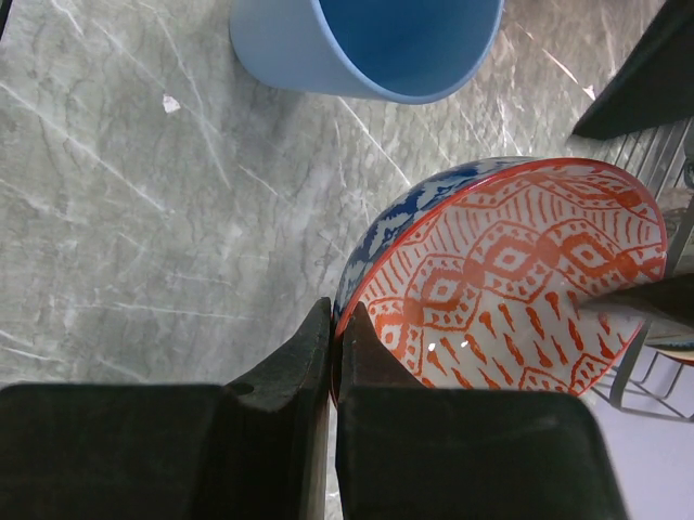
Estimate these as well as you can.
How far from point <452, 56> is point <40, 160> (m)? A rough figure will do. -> 0.20 m
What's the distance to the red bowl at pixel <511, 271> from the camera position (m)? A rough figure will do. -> 0.17 m
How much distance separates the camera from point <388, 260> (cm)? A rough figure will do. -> 16 cm
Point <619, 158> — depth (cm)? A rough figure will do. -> 47 cm
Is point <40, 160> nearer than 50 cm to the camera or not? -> yes
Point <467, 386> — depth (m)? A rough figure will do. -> 0.18 m
